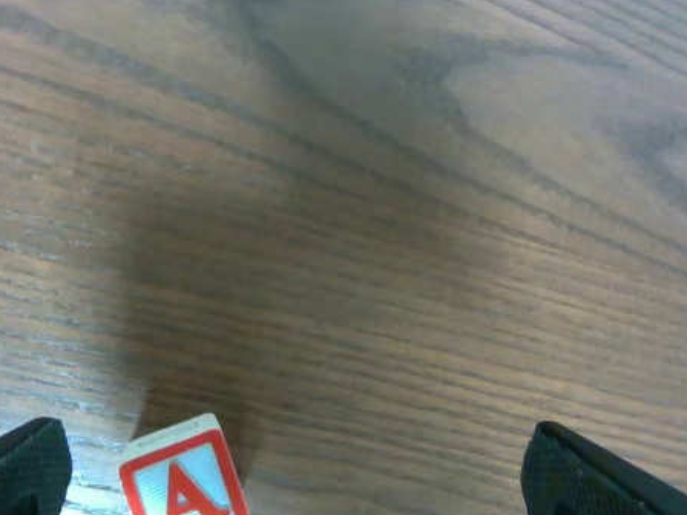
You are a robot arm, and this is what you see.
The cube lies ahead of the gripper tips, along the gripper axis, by 26 mm.
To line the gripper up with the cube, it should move 29 mm left and 42 mm down.
